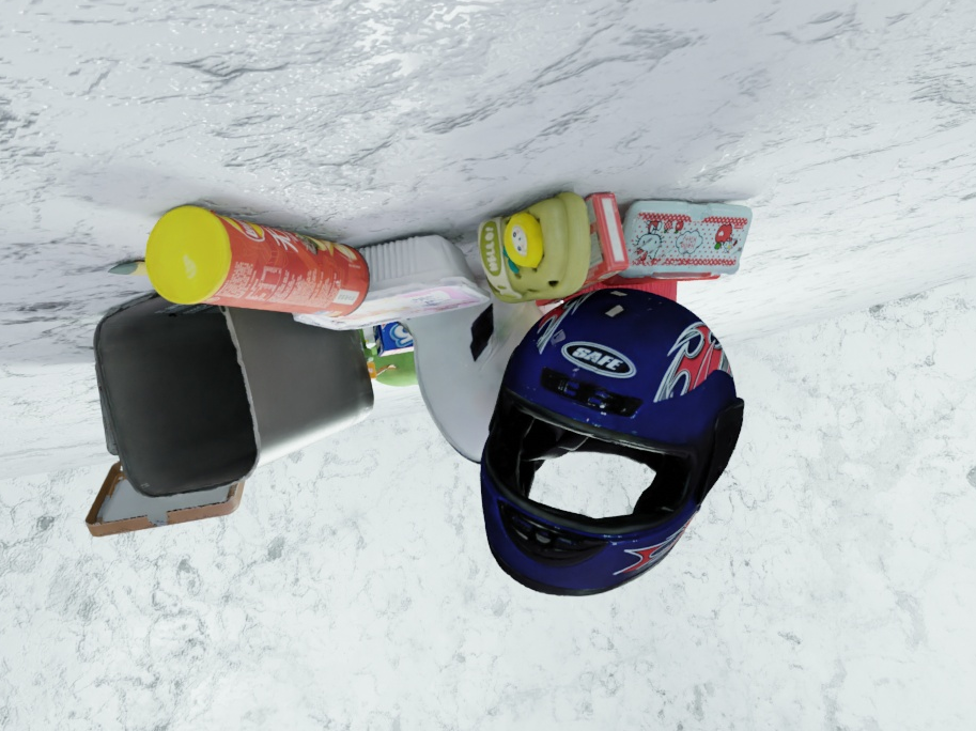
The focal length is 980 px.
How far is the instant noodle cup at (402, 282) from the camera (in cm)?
96.8
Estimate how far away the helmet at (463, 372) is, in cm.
118.1
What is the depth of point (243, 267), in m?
0.77
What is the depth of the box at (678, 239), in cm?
105.7
